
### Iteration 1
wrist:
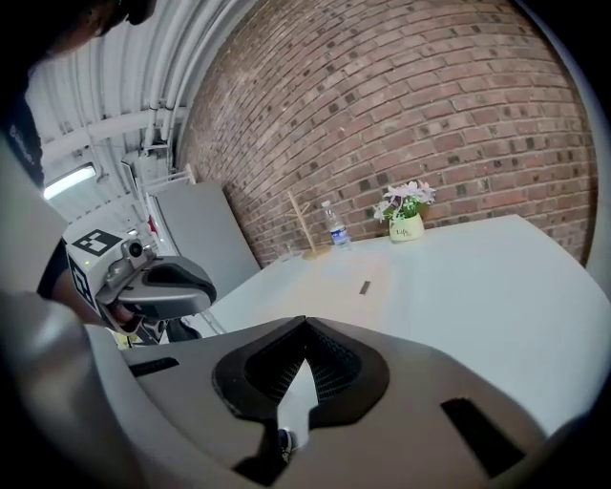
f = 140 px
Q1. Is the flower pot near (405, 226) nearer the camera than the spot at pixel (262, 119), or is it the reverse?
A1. The flower pot near (405, 226).

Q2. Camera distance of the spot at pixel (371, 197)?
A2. 550 mm.

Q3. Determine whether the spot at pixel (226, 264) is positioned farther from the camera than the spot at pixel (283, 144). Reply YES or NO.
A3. YES.


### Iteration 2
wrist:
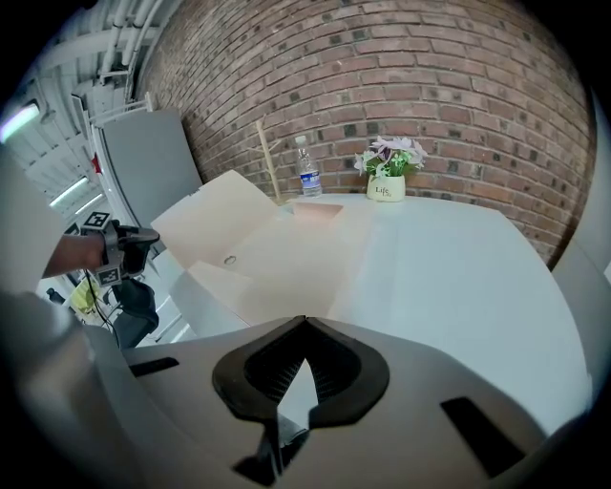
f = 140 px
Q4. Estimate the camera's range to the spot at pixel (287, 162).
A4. 588 mm.

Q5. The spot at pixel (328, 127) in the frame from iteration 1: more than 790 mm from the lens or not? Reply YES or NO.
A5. NO.

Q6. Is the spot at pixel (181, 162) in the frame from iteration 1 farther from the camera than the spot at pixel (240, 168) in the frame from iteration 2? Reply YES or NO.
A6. YES.

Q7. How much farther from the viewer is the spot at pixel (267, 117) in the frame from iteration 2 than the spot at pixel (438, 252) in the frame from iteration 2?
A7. 277 mm.

